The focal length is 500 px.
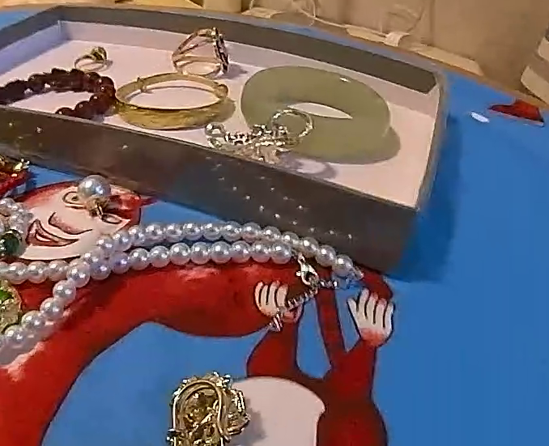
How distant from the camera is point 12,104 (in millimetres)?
266

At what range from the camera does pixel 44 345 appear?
0.463 feet

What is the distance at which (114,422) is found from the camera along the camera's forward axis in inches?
4.91

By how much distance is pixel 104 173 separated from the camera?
20.7 cm

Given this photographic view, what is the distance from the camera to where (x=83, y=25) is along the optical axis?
35.5 cm

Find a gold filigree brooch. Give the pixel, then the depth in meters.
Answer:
(206,413), 0.126 meters

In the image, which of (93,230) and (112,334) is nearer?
(112,334)

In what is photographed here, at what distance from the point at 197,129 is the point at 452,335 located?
0.517 ft

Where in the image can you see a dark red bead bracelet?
(48, 82)

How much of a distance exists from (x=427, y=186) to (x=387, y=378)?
2.97 inches

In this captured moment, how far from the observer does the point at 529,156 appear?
299 mm

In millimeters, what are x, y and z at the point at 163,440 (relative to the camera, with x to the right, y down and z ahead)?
(-29, 58, 123)

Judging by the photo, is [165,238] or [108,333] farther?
[165,238]

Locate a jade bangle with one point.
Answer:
(315, 113)

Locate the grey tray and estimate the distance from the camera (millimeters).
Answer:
[153,170], 197 millimeters

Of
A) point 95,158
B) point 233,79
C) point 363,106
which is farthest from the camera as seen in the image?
point 233,79

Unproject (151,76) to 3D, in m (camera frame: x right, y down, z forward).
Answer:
(-0.069, -0.090, 0.284)

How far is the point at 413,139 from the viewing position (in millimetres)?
277

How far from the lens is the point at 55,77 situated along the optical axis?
276 mm

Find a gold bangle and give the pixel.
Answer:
[173,101]

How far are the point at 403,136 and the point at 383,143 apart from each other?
20 millimetres

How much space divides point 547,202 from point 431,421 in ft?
0.58
